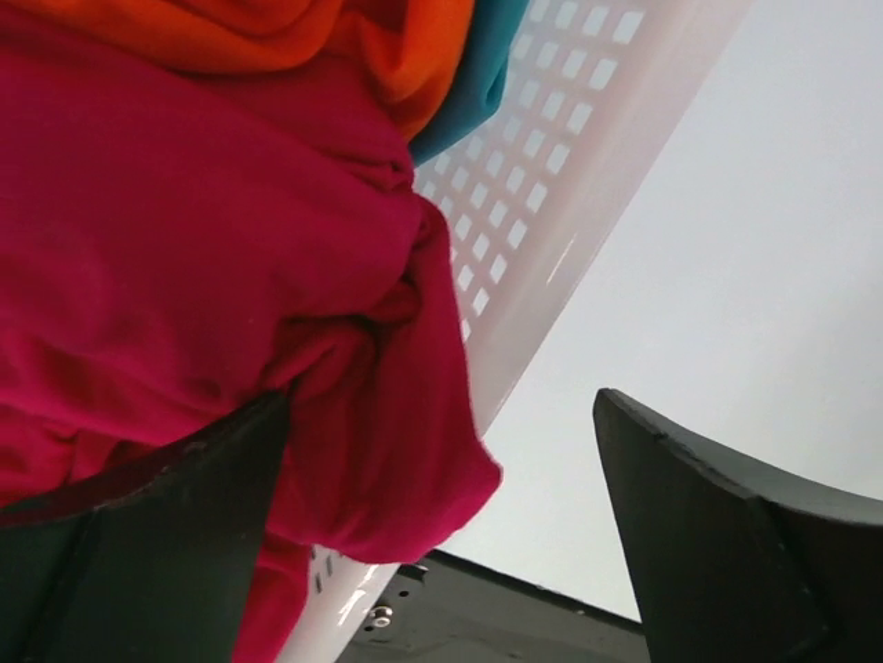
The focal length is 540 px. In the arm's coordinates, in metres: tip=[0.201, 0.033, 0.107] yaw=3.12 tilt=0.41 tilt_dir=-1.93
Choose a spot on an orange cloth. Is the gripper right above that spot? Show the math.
Orange cloth: at (406, 42)
Spot straight below the gripper: (439, 399)
Offset right in the image: about -0.005 m
Offset up in the image: about 0.088 m
Image right, in the arm's axes = (cos(yaw), sin(yaw)) = (cos(3.12), sin(3.12)) = (-1.000, 0.022)
Image up, in the arm's axes = (-sin(yaw), cos(yaw)) = (-0.022, -1.000)
Move = offset right * image right + offset up * image up = -0.005 * (-1.000, 0.022) + 0.088 * (-0.022, -1.000) = (0.003, -0.088) m
Target = tip + move = (0.201, 0.033) + (0.003, -0.088) = (0.204, -0.055) m
Length of the move = sqrt(0.003^2 + (-0.088)^2) = 0.088 m
Lined up (within 0.02 m)? 0.088 >= 0.02, so no
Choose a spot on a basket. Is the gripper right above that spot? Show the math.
Basket: at (531, 192)
Spot straight below the gripper: (439, 399)
Offset right in the image: about 0.023 m
Offset up in the image: about 0.056 m
Image right, in the arm's axes = (cos(yaw), sin(yaw)) = (cos(3.12), sin(3.12)) = (-1.000, 0.022)
Image up, in the arm's axes = (-sin(yaw), cos(yaw)) = (-0.022, -1.000)
Move = offset right * image right + offset up * image up = 0.023 * (-1.000, 0.022) + 0.056 * (-0.022, -1.000) = (-0.024, -0.055) m
Target = tip + move = (0.201, 0.033) + (-0.024, -0.055) = (0.177, -0.022) m
Length of the move = sqrt((-0.024)^2 + (-0.055)^2) = 0.060 m
Lined up (within 0.02 m)? 0.060 >= 0.02, so no
